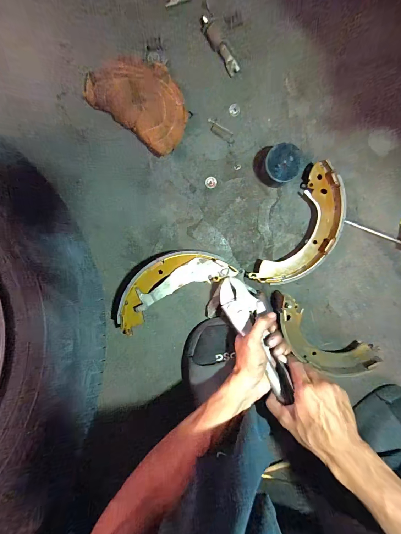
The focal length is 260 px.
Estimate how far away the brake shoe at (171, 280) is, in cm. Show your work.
Edges: (117, 326), (228, 263)
Real size parallel to the image plane: about 22.8 cm
Size in the image = sqrt((228 - 117)^2 + (326 - 263)^2) = 128 px
Depth = focal length * real size / size in the image = 260 * 22.8 / 128 = 46.3 cm
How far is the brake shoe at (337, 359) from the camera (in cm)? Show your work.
Edges: (270, 297), (381, 361)
Real size parallel to the image plane: about 24.4 cm
Size in the image = sqrt((381 - 270)^2 + (361 - 297)^2) = 128 px
Depth = focal length * real size / size in the image = 260 * 24.4 / 128 = 49.6 cm
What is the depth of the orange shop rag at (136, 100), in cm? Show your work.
Edges: (88, 72), (180, 142)
Real size parallel to the image plane: about 19.0 cm
Size in the image = sqrt((180 - 88)^2 + (142 - 72)^2) = 116 px
Depth = focal length * real size / size in the image = 260 * 19.0 / 116 = 42.6 cm
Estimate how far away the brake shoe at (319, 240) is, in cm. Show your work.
Edges: (329, 162), (260, 283)
Real size parallel to the image plane: about 24.9 cm
Size in the image = sqrt((329 - 260)^2 + (283 - 162)^2) = 139 px
Depth = focal length * real size / size in the image = 260 * 24.9 / 139 = 46.6 cm
